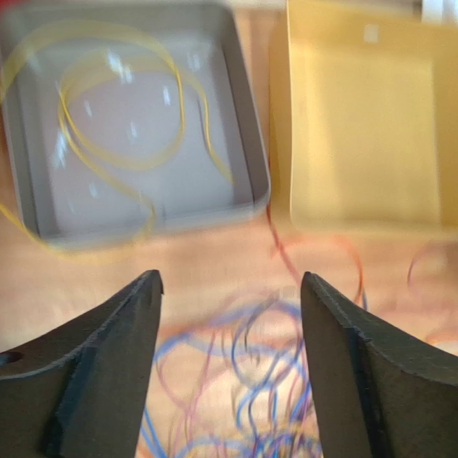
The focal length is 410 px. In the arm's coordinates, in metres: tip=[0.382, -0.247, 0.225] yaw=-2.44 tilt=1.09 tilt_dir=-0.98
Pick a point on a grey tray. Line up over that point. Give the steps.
Grey tray: pixel (254, 143)
Spot straight below the gripper: (179, 303)
Offset right in the image: about 0.053 m
Offset up in the image: about 0.132 m
Image right, in the arm's axes = (cos(yaw), sin(yaw)) = (cos(-2.44), sin(-2.44)) = (-0.764, -0.645)
Image up, in the arm's axes = (-sin(yaw), cos(yaw)) = (0.645, -0.764)
Move = offset right * image right + offset up * image up = 0.053 * (-0.764, -0.645) + 0.132 * (0.645, -0.764) = (0.045, -0.135) m
New position = tip + move = (0.382, -0.247) + (0.045, -0.135) = (0.427, -0.382) m
Distance to move = sqrt(0.045^2 + (-0.135)^2) = 0.142 m
Lined up before moving (within 0.02 m)? 0.142 >= 0.02, so no
